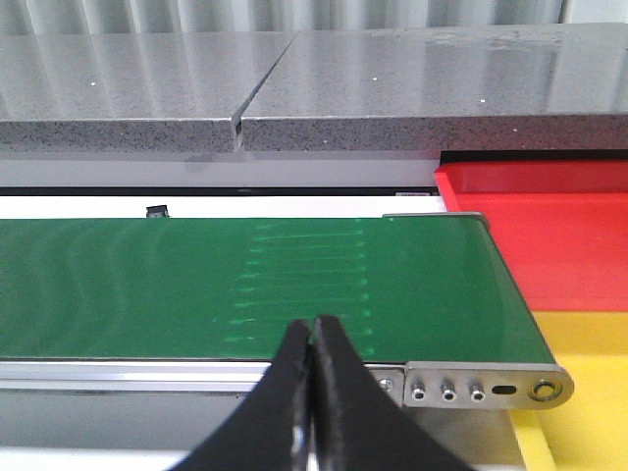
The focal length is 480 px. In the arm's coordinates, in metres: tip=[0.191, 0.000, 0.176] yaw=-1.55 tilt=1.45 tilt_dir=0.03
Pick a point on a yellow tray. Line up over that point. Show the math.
Yellow tray: at (590, 411)
Where the gripper would land: below the picture
Offset right in the picture ≈ 0.150 m
Offset up in the picture ≈ 0.119 m
Picture right, in the arm's axes = (cos(yaw), sin(yaw)) = (cos(-1.55), sin(-1.55)) = (0.021, -1.000)
Picture up, in the arm's axes = (-sin(yaw), cos(yaw)) = (1.000, 0.021)
Move = offset right × picture right + offset up × picture up = 0.150 × (0.021, -1.000) + 0.119 × (1.000, 0.021) = (0.122, -0.148) m
Goal = tip + move = (0.191, 0.000) + (0.122, -0.148) = (0.313, -0.148) m
Length of the move = √(0.122² + (-0.148)²) = 0.192 m
Lined up before the move (within 0.02 m)? 0.192 ≥ 0.02, so no
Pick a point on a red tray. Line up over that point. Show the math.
Red tray: at (549, 235)
Where the gripper would land: below the picture
Offset right in the picture ≈ 0.211 m
Offset up in the picture ≈ 0.322 m
Picture right, in the arm's axes = (cos(yaw), sin(yaw)) = (cos(-1.55), sin(-1.55)) = (0.021, -1.000)
Picture up, in the arm's axes = (-sin(yaw), cos(yaw)) = (1.000, 0.021)
Move = offset right × picture right + offset up × picture up = 0.211 × (0.021, -1.000) + 0.322 × (1.000, 0.021) = (0.326, -0.204) m
Goal = tip + move = (0.191, 0.000) + (0.326, -0.204) = (0.517, -0.204) m
Length of the move = √(0.326² + (-0.204)²) = 0.385 m
Lined up before the move (within 0.02 m)? 0.385 ≥ 0.02, so no
